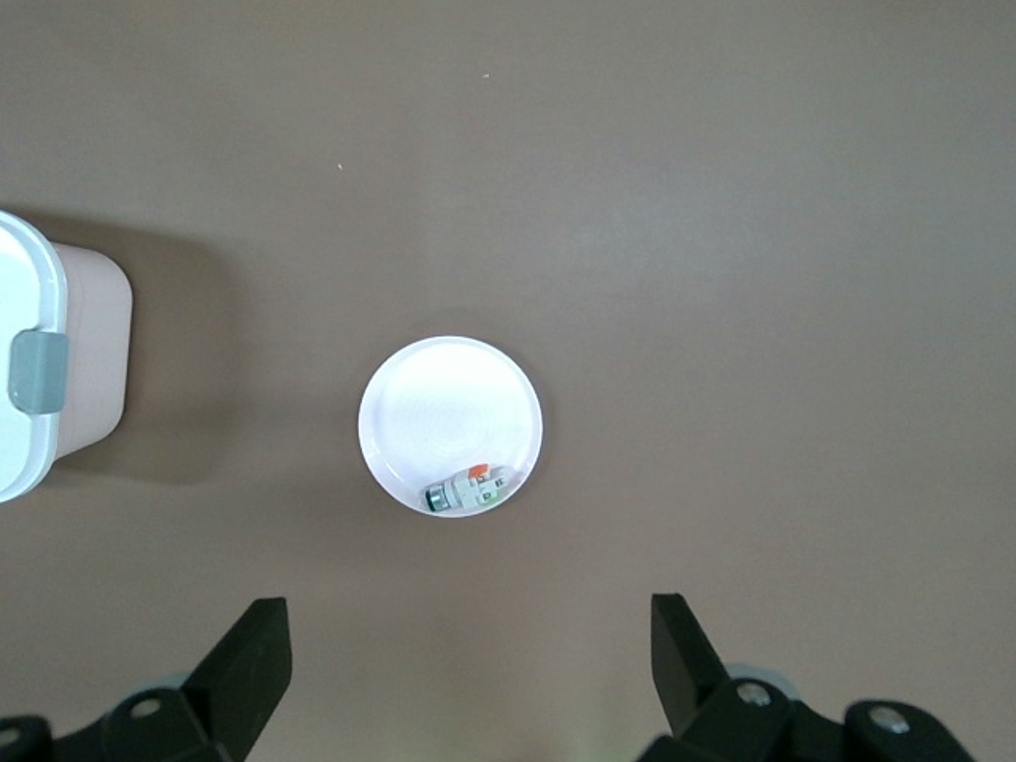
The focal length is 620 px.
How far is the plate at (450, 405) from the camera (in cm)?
62.0
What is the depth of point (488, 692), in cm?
67.0
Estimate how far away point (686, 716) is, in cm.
11.9
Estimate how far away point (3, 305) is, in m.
0.471
